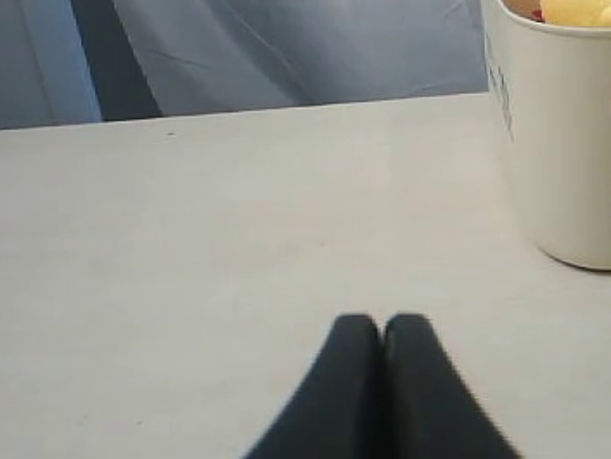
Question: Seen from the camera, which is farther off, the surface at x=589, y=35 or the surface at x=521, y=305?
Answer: the surface at x=521, y=305

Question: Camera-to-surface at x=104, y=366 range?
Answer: 45.7 centimetres

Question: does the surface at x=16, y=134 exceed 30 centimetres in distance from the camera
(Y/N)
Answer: Y

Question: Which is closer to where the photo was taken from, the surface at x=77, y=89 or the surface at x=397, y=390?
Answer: the surface at x=397, y=390

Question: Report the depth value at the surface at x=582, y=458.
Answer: 36.1 centimetres

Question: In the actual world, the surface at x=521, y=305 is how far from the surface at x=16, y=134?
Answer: 47.1 centimetres

